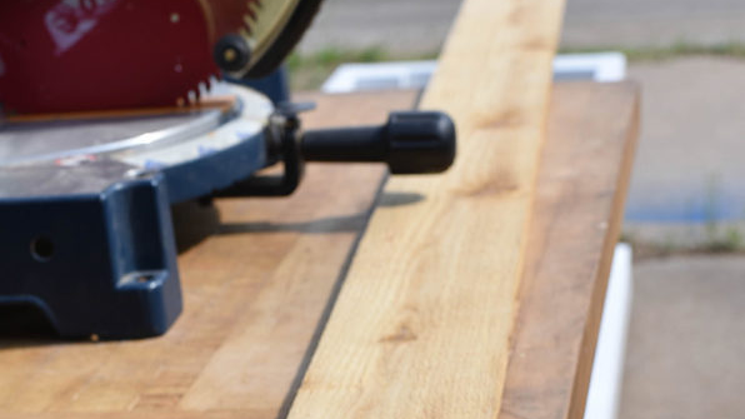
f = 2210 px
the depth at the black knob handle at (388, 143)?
approximately 183.2 centimeters

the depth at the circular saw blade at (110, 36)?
approximately 188.0 centimeters

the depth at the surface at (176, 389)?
approximately 157.5 centimeters

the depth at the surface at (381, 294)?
approximately 166.1 centimeters

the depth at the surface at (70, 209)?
approximately 163.3 centimeters

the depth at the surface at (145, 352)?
approximately 165.8 centimeters

